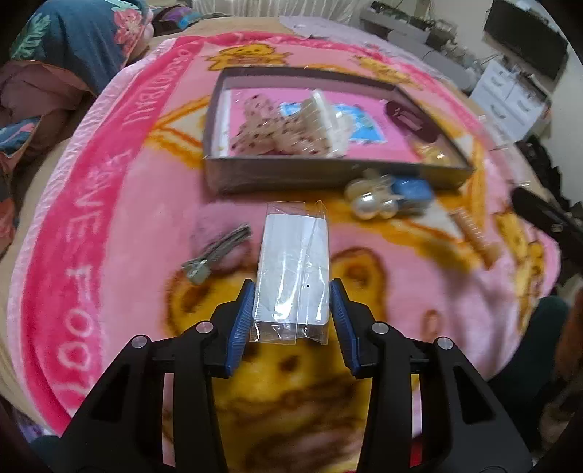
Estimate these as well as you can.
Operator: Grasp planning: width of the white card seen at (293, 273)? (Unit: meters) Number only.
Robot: 0.038
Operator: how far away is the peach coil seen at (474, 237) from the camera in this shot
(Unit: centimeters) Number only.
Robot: 17.8
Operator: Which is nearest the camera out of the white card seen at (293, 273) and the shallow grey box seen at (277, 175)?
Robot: white card
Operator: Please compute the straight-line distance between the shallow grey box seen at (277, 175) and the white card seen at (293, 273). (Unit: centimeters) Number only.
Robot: 8.3
